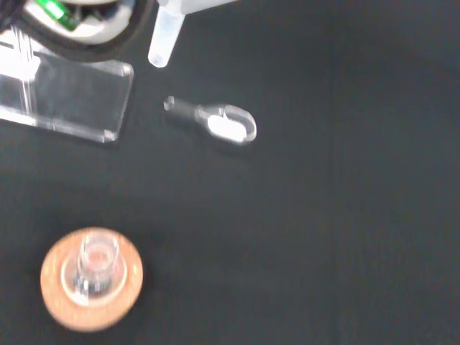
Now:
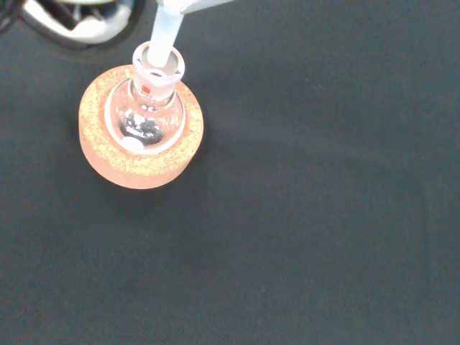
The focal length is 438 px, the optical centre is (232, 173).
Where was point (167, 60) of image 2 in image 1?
[106, 245]
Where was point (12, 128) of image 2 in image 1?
out of view
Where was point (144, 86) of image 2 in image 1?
[89, 261]
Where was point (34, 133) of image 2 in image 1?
[6, 284]
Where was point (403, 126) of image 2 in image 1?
[319, 263]
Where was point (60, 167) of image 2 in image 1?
[23, 313]
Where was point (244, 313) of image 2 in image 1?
out of view
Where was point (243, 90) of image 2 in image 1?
[183, 238]
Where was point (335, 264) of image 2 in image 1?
out of view
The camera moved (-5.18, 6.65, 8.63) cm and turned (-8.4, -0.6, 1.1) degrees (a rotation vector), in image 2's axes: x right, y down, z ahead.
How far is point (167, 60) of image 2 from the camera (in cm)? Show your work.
In image 1: (106, 245)
Lens distortion: small
With the camera's turn undone = (106, 245) rotated by (8.4, 0.6, -1.1) degrees = (113, 182)
Shift in y = 182 - 60 = 122 px
Pixels from centre = 182 - 173 = 9 px
Depth = (focal length * move down - pixels from centre * move ahead) / shift = (438 * 6.65 - 9 * 8.63) / 122 = (2912.7 - 77.67) / 122 = 2835.03 / 122 = 23.2 cm
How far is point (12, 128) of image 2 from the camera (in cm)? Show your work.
In image 1: out of view, so can't triangulate
Depth: about 28.5 cm
